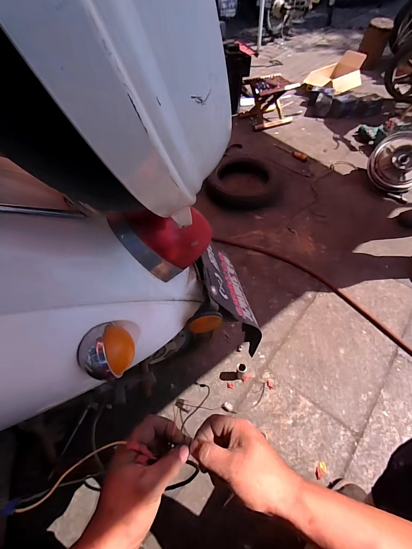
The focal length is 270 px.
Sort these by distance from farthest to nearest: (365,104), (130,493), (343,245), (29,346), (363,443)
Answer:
(365,104) → (343,245) → (363,443) → (29,346) → (130,493)

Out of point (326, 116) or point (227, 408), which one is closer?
point (227, 408)

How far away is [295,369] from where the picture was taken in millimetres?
860

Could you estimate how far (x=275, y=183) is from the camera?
1337 millimetres

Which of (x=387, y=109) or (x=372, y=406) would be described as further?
(x=387, y=109)

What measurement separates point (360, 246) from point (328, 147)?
0.829 meters

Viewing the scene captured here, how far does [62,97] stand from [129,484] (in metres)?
0.359

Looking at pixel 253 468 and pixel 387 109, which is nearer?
pixel 253 468

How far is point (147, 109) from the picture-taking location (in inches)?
4.53

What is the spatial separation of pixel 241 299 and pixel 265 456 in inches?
11.68

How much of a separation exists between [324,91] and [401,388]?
205.4cm

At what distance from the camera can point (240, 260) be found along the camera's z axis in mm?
1142

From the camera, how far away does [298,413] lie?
0.786 m

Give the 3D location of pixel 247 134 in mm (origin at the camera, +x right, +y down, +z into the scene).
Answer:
(281, -949, 1819)

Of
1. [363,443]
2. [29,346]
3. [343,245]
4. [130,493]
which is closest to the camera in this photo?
[130,493]

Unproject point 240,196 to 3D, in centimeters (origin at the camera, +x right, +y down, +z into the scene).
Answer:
(16.7, -38.1, 130.9)

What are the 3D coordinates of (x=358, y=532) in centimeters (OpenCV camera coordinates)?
(15.4, 26.1, 27.5)

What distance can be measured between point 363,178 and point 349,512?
1.582m

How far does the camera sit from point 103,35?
0.089 meters

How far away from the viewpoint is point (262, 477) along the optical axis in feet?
1.005

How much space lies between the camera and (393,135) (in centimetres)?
138.0

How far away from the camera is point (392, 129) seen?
1619mm

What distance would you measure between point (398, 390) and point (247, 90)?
225.9 centimetres
